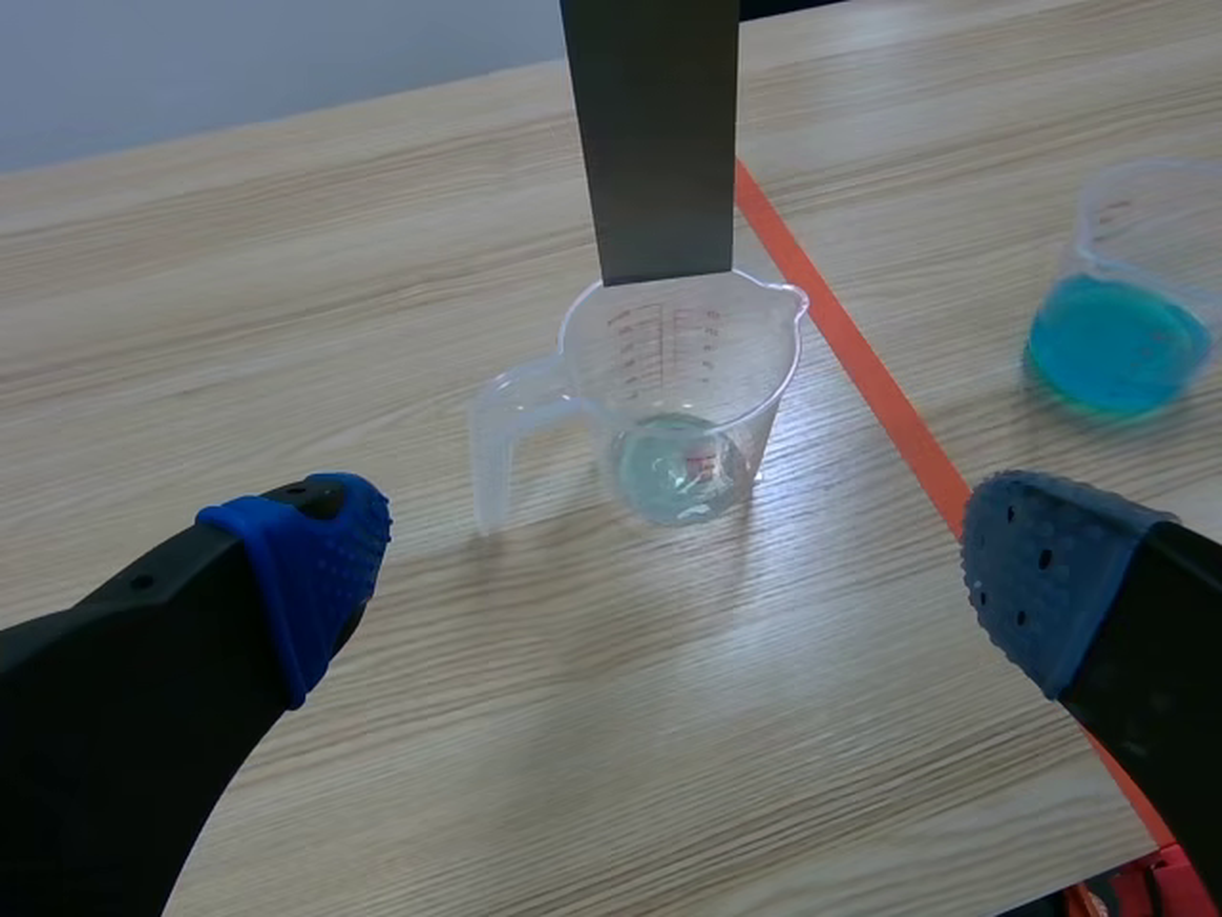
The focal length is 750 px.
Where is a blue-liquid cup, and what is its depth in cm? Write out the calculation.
Pixel: (1127, 325)
Opposite edges: (1125, 167), (1125, 413)
Span in pixels = 413 − 167 = 246 px
Real span ≈ 11.4 cm
Depth = focal length × real span / span in pixels = 750 × 11.4 / 246 = 34.8 cm
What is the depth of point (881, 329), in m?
0.41
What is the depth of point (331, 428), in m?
0.39
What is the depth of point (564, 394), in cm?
29.3
